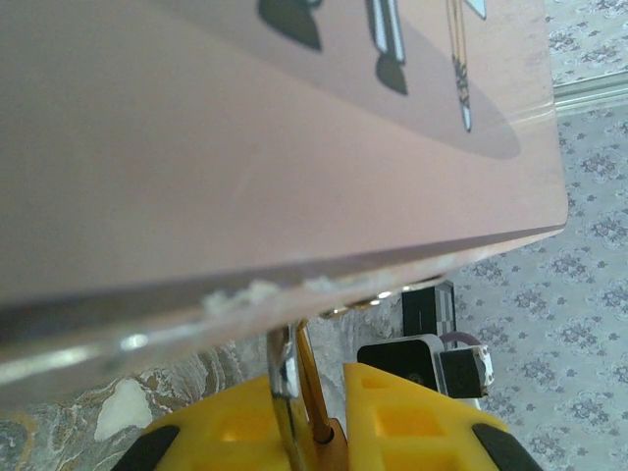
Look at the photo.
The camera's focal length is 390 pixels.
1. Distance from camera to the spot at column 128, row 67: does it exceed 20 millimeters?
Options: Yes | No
Yes
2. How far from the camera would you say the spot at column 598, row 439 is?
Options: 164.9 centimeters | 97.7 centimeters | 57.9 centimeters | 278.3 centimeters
57.9 centimeters
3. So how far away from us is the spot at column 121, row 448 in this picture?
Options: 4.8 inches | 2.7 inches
4.8 inches
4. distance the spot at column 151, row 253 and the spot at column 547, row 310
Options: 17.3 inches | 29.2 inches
29.2 inches
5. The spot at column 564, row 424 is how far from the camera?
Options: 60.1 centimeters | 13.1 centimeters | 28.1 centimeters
60.1 centimeters
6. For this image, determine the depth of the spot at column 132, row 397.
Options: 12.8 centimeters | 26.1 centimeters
12.8 centimeters
